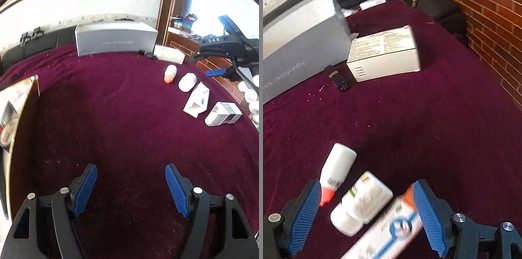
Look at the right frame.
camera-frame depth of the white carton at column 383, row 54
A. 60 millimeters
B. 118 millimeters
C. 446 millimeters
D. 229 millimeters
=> D
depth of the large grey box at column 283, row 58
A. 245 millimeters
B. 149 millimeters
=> A
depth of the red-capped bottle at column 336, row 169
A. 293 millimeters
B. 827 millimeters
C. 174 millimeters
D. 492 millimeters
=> C
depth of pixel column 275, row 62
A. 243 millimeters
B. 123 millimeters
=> A
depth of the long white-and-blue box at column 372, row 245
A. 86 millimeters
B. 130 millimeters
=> B
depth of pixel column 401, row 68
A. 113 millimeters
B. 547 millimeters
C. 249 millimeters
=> C
